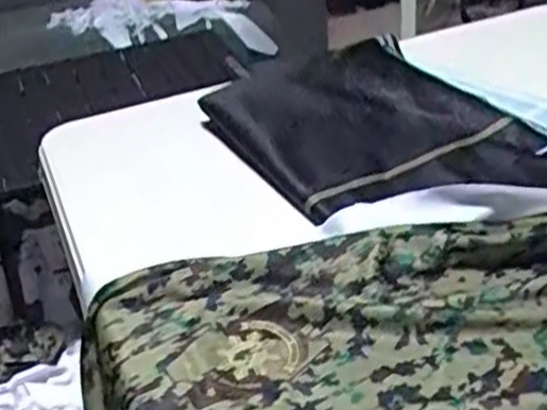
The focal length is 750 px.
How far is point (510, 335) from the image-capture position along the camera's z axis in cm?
40.9

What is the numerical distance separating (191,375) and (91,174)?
0.485 m

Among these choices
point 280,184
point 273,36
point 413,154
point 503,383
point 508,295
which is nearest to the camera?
point 503,383

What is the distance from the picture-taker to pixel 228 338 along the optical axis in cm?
42.3

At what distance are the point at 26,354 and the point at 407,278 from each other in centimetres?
112.3

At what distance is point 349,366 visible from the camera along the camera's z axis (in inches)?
15.72

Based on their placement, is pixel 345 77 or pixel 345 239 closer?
pixel 345 239

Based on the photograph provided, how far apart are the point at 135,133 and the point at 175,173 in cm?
12.8

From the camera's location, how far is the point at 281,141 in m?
0.577

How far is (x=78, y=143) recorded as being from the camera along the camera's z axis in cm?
76.0

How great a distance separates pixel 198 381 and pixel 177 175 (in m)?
0.562

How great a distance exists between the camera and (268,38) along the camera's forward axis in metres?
2.168

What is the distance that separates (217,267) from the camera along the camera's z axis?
1.515 ft

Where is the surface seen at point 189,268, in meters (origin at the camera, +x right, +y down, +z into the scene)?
(-0.052, 0.039, 0.461)

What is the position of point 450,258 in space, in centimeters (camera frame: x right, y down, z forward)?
(10.9, 3.3, 45.9)

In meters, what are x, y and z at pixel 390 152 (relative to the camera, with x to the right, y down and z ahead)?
(0.091, -0.041, 0.581)

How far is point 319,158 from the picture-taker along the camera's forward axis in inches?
22.47

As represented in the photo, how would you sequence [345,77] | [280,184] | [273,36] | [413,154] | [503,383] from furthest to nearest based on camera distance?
[273,36]
[345,77]
[413,154]
[280,184]
[503,383]

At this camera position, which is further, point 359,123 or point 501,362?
point 359,123

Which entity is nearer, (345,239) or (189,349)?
(189,349)

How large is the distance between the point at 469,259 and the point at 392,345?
3.43 inches

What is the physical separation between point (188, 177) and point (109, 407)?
52.7 cm

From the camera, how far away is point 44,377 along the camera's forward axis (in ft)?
4.481
